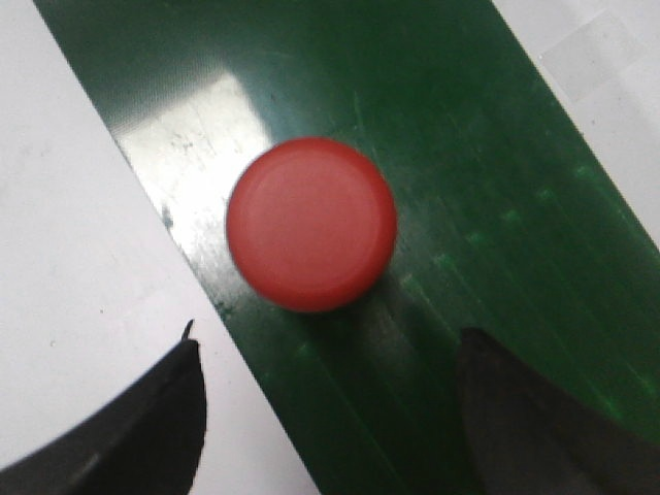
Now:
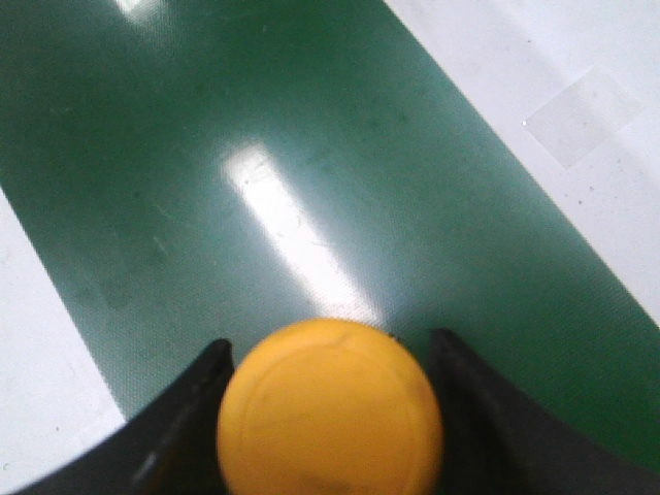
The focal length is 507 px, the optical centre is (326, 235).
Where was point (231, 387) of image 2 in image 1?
moved
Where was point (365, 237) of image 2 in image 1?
[413, 146]
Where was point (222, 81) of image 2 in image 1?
out of view
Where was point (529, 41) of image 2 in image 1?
out of view
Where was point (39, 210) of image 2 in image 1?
[113, 101]
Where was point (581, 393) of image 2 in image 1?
[583, 283]
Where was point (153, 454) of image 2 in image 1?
on the gripper
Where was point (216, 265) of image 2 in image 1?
hidden
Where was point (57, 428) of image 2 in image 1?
[101, 310]
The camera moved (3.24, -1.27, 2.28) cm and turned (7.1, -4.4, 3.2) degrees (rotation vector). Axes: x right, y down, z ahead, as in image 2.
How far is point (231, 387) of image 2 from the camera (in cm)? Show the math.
In image 1: it moved, so can't triangulate
Estimated depth ≈ 9.5 cm
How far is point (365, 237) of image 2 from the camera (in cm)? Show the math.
In image 1: (413, 146)
Lens distortion: small
With the camera's turn undone = (413, 146) rotated by (-7.1, 4.4, -3.2) degrees = (449, 203)
Parallax in x = 449 - 365 = 84 px
Pixels from centre = 449 - 326 = 123 px
Depth = (focal length × move right - pixels from centre × move ahead) / parallax = (507 × 3.24 - 123 × 2.28) / 84 = (1642.68 - 280.44) / 84 = 1362.24 / 84 = 16.2 cm
